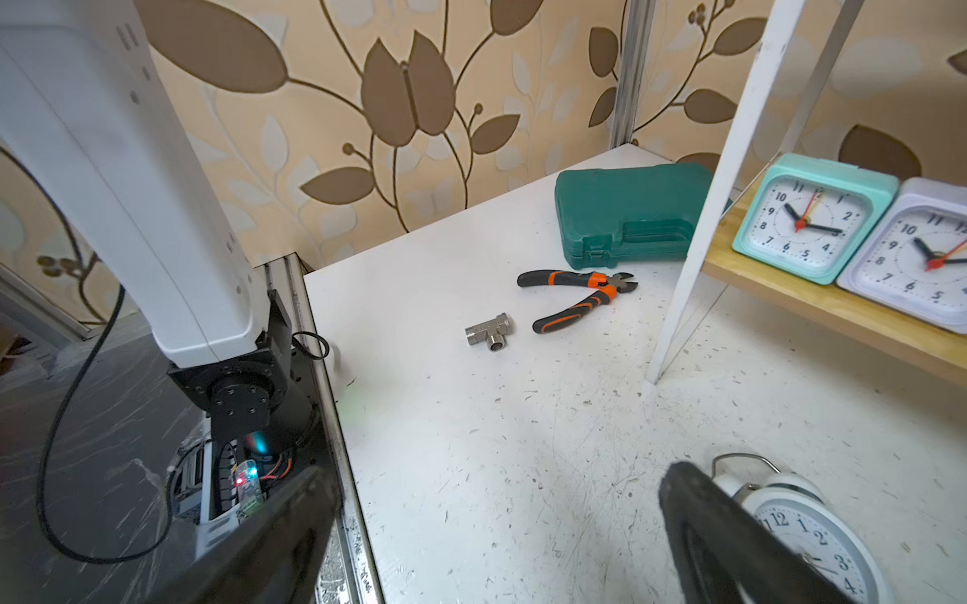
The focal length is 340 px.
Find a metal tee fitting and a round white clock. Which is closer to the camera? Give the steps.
Metal tee fitting: pixel (491, 330), depth: about 40.2 cm
Round white clock: pixel (787, 506), depth: about 24.3 cm
Comparison: 24.3 < 40.2
Closer: round white clock
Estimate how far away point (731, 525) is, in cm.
6.8
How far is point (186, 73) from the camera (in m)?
0.399
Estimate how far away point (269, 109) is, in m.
0.454
